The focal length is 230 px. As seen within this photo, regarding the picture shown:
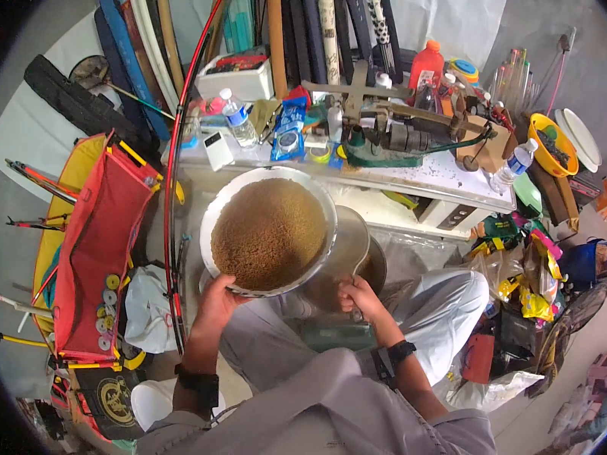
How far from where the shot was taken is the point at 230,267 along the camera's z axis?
0.43 meters

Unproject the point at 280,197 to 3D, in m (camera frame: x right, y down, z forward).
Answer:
(-0.048, -0.060, 0.469)

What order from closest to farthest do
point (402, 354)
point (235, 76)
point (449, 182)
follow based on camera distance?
point (402, 354)
point (449, 182)
point (235, 76)

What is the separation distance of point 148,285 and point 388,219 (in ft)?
3.71

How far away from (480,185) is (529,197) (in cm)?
28.8

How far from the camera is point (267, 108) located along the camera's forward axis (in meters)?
0.67

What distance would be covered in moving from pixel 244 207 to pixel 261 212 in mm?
39

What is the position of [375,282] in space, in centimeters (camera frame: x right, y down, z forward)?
(26.7, 20.8, 82.5)

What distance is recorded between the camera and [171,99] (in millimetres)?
1017

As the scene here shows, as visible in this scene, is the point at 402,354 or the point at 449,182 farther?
the point at 449,182

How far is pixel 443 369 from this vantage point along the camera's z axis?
1.304 feet

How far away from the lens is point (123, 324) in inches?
31.38

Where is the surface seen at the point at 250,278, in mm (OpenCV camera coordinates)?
(-100, 94, 417)

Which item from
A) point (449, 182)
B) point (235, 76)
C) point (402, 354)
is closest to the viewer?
point (402, 354)

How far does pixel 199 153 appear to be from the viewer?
0.75m

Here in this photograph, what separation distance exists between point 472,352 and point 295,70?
126.5 cm

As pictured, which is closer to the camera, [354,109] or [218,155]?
[354,109]

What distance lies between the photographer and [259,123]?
683mm

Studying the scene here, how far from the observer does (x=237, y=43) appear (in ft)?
2.59

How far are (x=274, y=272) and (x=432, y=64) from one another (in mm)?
730

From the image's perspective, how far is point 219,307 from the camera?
370mm

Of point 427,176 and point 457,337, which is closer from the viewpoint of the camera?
point 457,337

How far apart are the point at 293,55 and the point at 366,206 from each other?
0.65m
